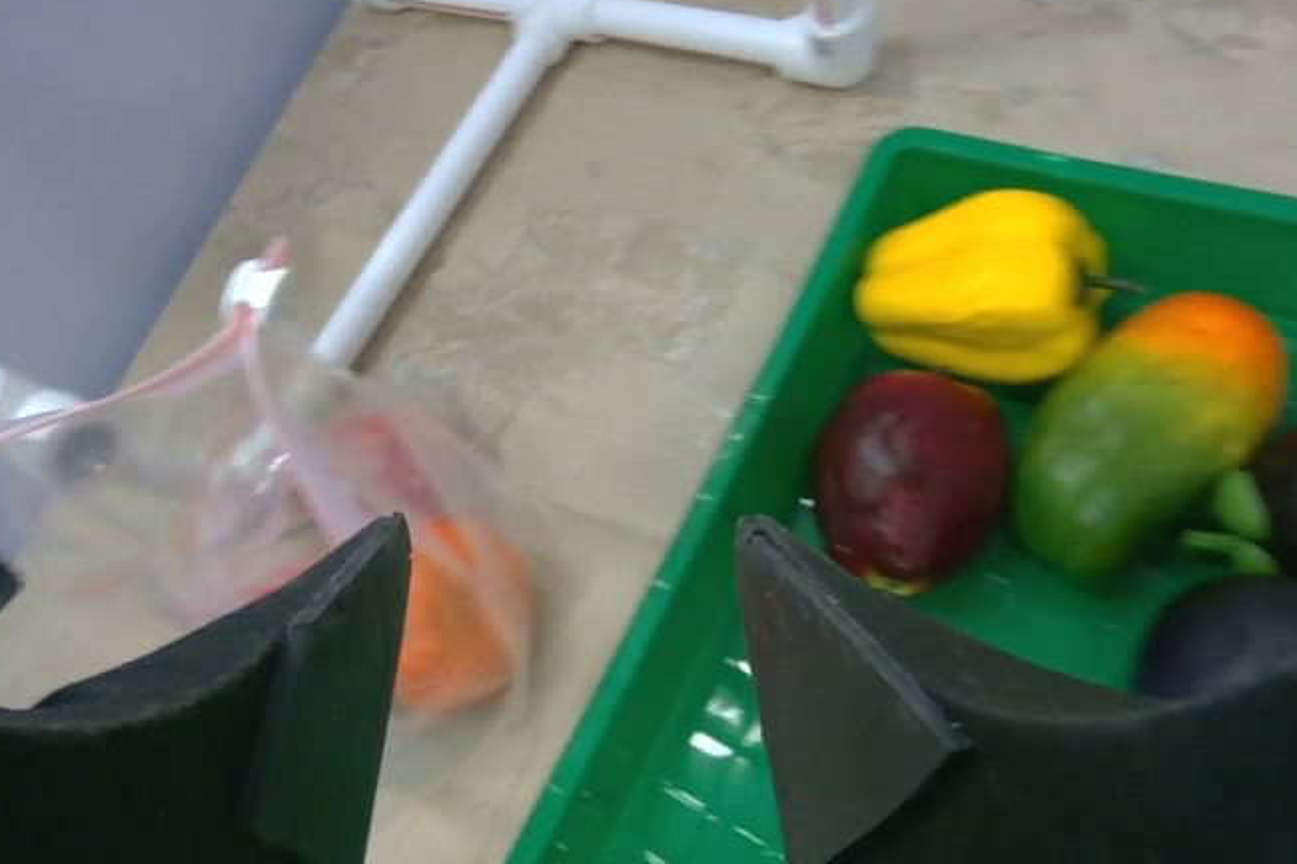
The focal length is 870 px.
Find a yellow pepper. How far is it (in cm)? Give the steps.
Location: (982, 286)
Endpoints: (870, 249), (1096, 310)
Size in pixels = √((1096 - 870)² + (310 - 249)²) = 234 px
Real size ≈ 9.0 cm
Distance = focal length × real size / size in pixels = 870 × 9.0 / 234 = 33.5 cm
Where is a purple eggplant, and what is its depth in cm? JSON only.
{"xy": [1248, 623], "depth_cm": 25.9}
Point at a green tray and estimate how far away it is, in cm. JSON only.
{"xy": [659, 795], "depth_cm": 35.9}
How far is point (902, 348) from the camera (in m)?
0.37
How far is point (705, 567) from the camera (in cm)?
34.6
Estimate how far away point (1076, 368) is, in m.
0.33
